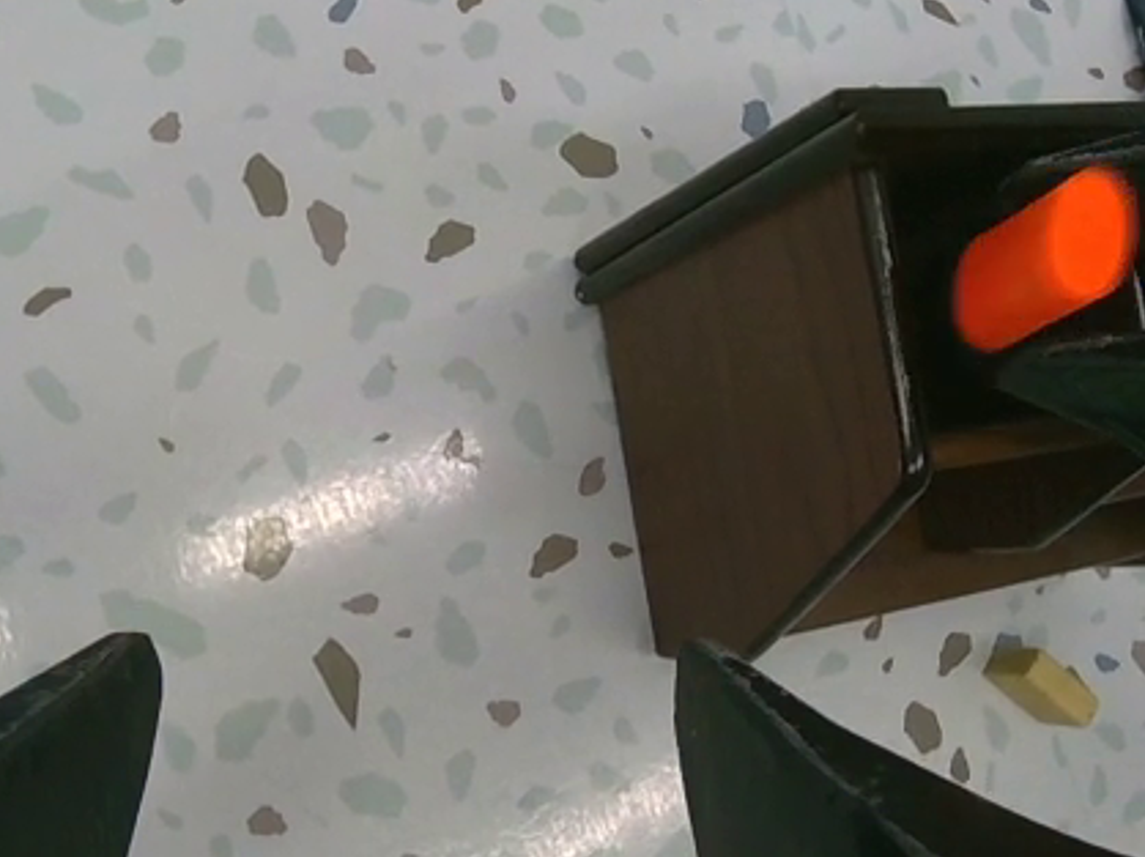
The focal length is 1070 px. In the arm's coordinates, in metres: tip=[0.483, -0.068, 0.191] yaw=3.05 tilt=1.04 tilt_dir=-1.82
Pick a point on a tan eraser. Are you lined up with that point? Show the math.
Tan eraser: pixel (1047, 691)
Going straight down, the gripper lands at: (274, 662)
Error right in the picture ≈ 0.268 m
Error up in the picture ≈ -0.009 m
Picture right, in the arm's axes = (cos(yaw), sin(yaw)) = (cos(3.05), sin(3.05)) = (-0.996, 0.091)
Picture up, in the arm's axes = (-sin(yaw), cos(yaw)) = (-0.091, -0.996)
Move = error right × picture right + error up × picture up = 0.268 × (-0.996, 0.091) + (-0.009) × (-0.091, -0.996) = (-0.266, 0.033) m
New position = tip + move = (0.483, -0.068) + (-0.266, 0.033) = (0.217, -0.035) m
Length of the move = √((-0.266)² + 0.033²) = 0.268 m
Lined up (within 0.02 m)? 0.268 ≥ 0.02, so no
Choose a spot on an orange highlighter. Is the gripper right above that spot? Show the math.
Orange highlighter: pixel (1061, 256)
Going straight down, the gripper lands at: (274, 662)
Error right in the picture ≈ 0.126 m
Error up in the picture ≈ 0.076 m
Picture right, in the arm's axes = (cos(yaw), sin(yaw)) = (cos(3.05), sin(3.05)) = (-0.996, 0.091)
Picture up, in the arm's axes = (-sin(yaw), cos(yaw)) = (-0.091, -0.996)
Move = error right × picture right + error up × picture up = 0.126 × (-0.996, 0.091) + 0.076 × (-0.091, -0.996) = (-0.132, -0.064) m
New position = tip + move = (0.483, -0.068) + (-0.132, -0.064) = (0.351, -0.132) m
Length of the move = √((-0.132)² + (-0.064)²) = 0.147 m
Lined up (within 0.02 m)? 0.147 ≥ 0.02, so no
